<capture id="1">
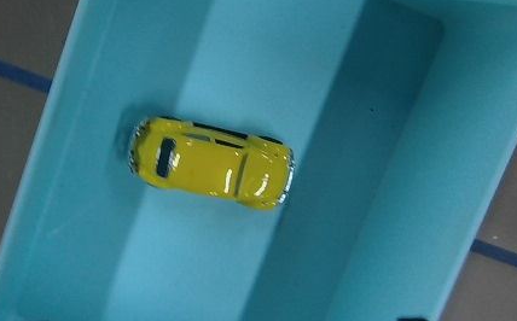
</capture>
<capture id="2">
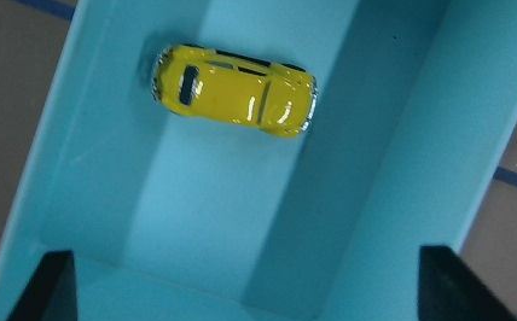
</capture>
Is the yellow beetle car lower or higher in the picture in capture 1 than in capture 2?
lower
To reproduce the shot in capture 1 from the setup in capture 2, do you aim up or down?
up
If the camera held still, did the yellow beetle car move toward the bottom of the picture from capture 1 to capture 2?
no
